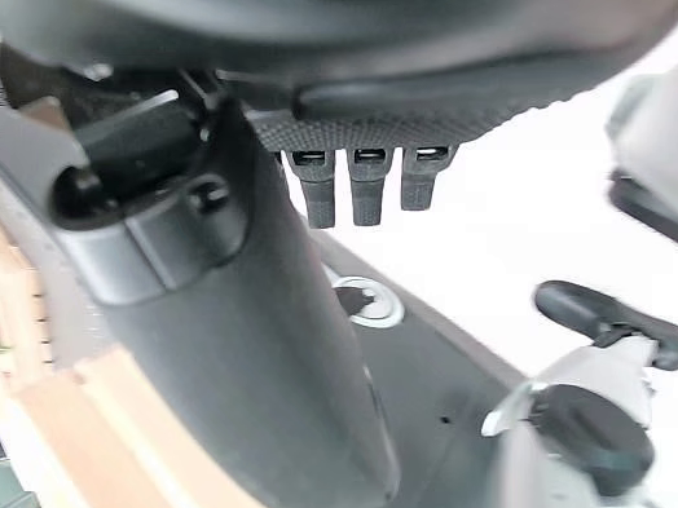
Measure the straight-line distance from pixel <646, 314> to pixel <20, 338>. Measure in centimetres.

101.2 centimetres

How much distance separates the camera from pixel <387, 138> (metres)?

0.084 metres

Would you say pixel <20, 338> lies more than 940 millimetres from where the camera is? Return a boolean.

False

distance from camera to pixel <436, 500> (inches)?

17.7 inches

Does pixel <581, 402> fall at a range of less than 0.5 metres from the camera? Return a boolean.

True

